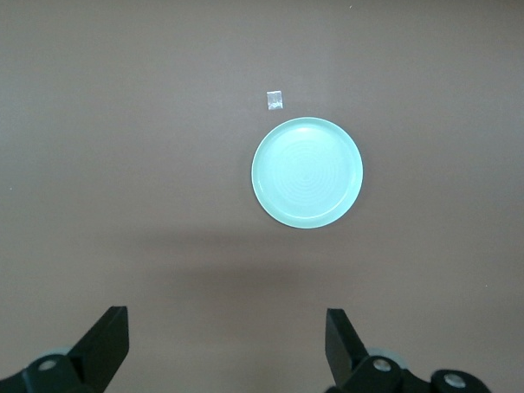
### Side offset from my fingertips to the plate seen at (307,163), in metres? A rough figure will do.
0.11 m right

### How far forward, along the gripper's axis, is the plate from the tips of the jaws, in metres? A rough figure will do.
0.41 m

